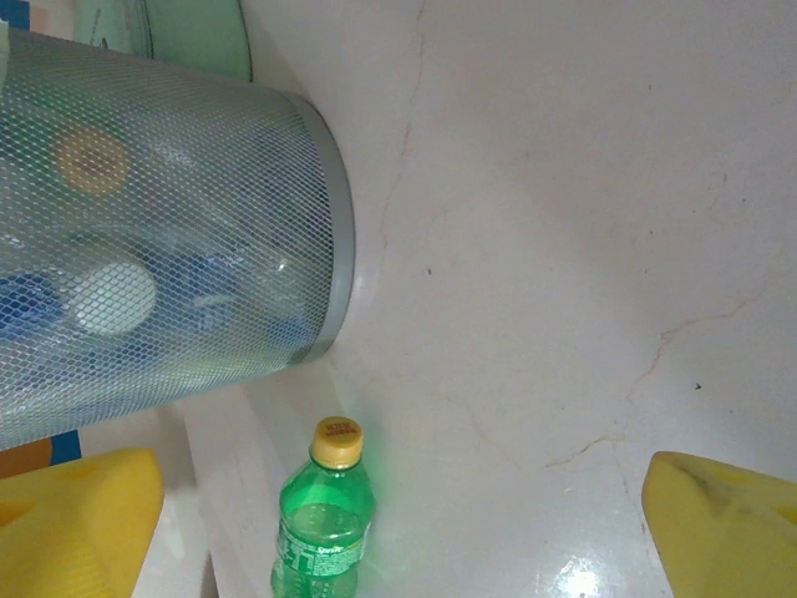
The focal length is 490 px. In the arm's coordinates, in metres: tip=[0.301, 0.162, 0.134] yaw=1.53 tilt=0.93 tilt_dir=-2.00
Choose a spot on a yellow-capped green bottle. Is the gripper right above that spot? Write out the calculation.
Yellow-capped green bottle: at (328, 497)
Going straight down, the gripper lands at: (676, 362)
Gap right in the image ≈ -0.170 m
Gap up in the image ≈ -0.116 m
Image right, in the arm's axes = (cos(yaw), sin(yaw)) = (cos(1.53), sin(1.53)) = (0.041, 0.999)
Image up, in the arm's axes = (-sin(yaw), cos(yaw)) = (-0.999, 0.041)
Move = gap right · image right + gap up · image up = -0.170 · (0.041, 0.999) + (-0.116) · (-0.999, 0.041) = (0.109, -0.175) m
Goal = tip + move = (0.301, 0.162) + (0.109, -0.175) = (0.410, -0.013) m
Length of the move = √(0.109² + (-0.175)²) = 0.206 m
Lined up (within 0.02 m)? 0.206 ≥ 0.02, so no
